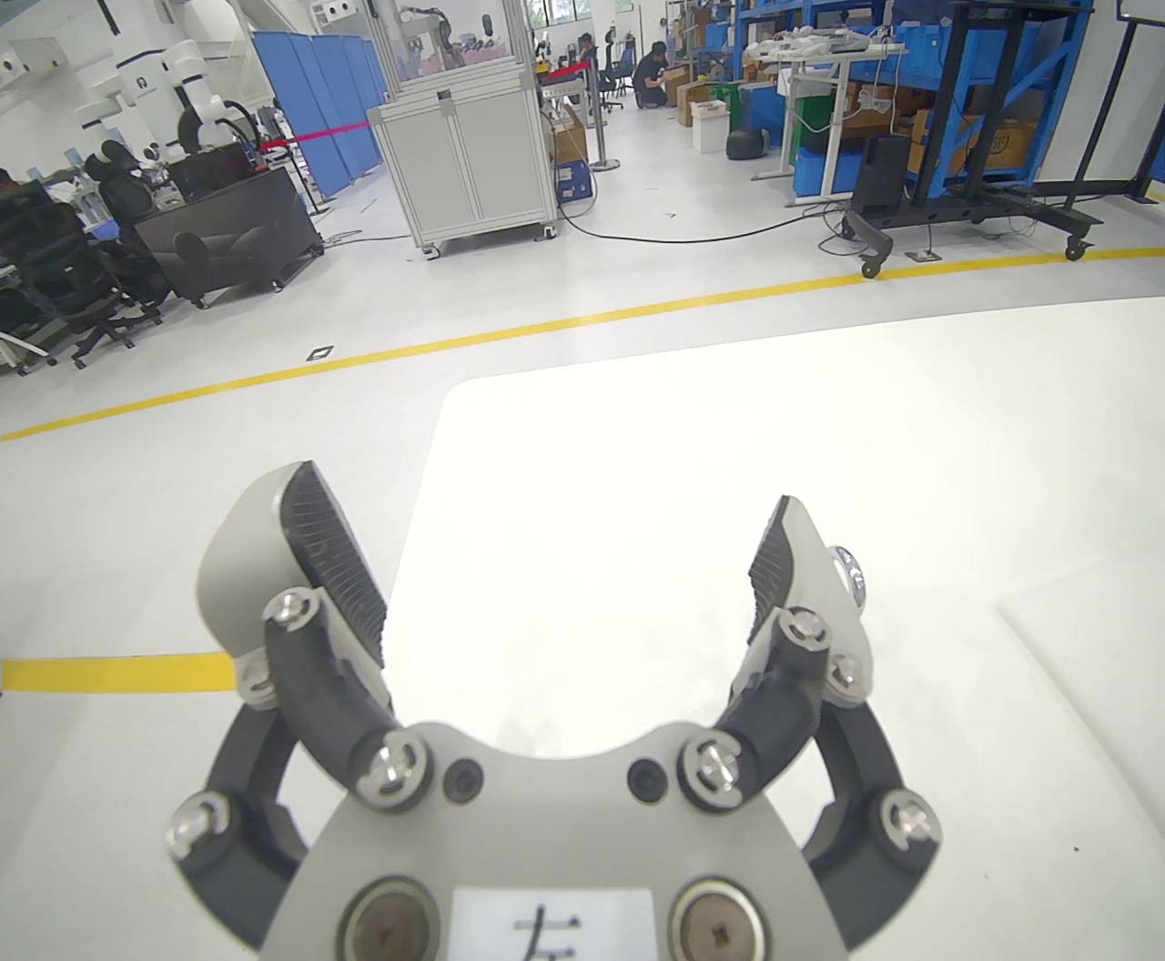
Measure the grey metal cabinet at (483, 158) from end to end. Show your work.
True size ≈ 97.6 cm
Opposite edges: (392, 181), (547, 143)
Size in pixels = √((547 − 392)² + (181 − 143)²) = 160 px
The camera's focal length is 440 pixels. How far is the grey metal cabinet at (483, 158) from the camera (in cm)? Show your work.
Depth = focal length × true size / size in pixels = 440 × 97.6 / 160 = 268.4 cm
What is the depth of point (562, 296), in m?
2.150
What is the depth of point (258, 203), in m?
2.885
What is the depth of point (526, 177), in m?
2.591
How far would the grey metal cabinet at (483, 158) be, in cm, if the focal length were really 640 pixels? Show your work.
Depth = focal length × true size / size in pixels = 640 × 97.6 / 160 = 390.4 cm
